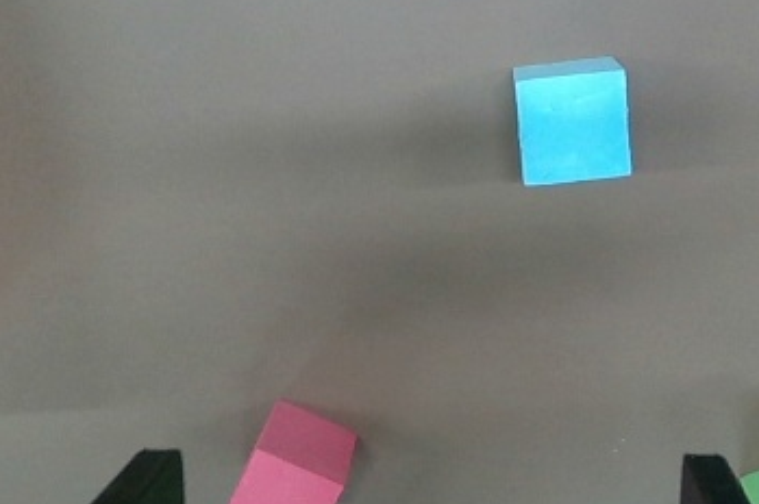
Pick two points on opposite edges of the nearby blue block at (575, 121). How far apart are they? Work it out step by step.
True size: about 6.0 cm
Edge pixels: (518, 126), (629, 117)
Size in pixels = sqrt((629 - 518)^2 + (126 - 117)^2) = 111 px
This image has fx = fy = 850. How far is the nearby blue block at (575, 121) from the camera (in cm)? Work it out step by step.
Distance = focal length * true size / size in pixels = 850 * 6.0 / 111 = 45.9 cm
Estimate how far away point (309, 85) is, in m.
0.516
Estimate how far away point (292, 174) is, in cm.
52.9
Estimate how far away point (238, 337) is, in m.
0.555
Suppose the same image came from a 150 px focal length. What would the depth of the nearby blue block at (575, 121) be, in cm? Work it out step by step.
Distance = focal length * true size / size in pixels = 150 * 6.0 / 111 = 8.1 cm
